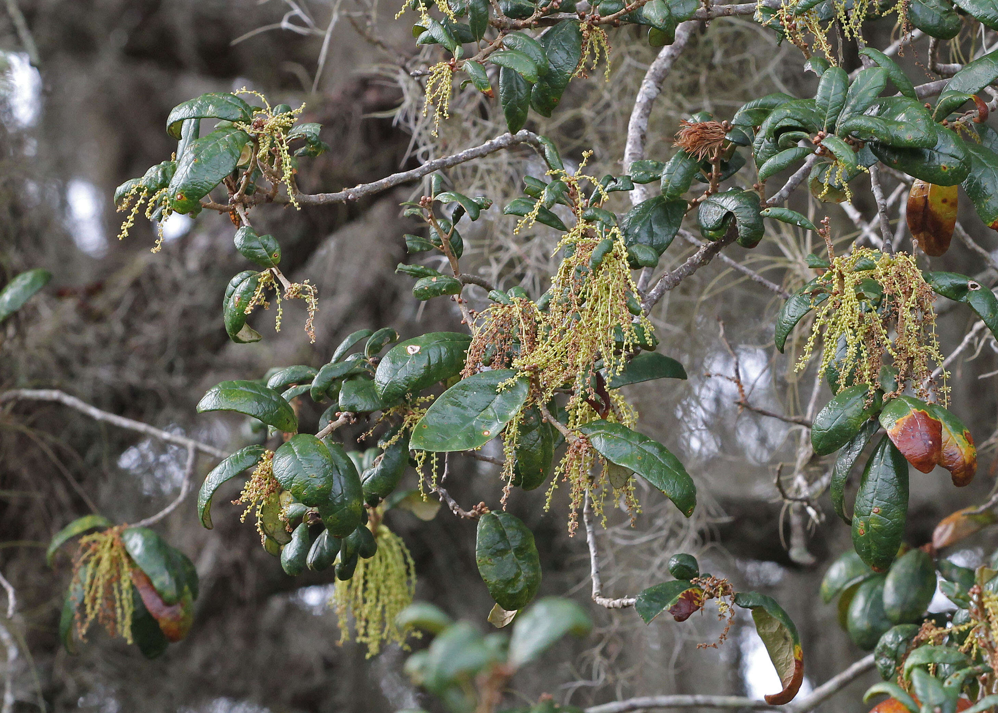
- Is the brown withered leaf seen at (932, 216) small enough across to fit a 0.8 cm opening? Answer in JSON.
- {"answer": false}
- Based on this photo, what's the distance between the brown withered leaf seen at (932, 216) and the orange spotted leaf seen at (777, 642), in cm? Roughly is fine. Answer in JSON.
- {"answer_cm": 17}
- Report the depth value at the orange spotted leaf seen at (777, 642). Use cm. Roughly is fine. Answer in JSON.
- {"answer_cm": 42}
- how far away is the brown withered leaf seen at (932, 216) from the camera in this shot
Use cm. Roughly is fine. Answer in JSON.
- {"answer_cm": 44}
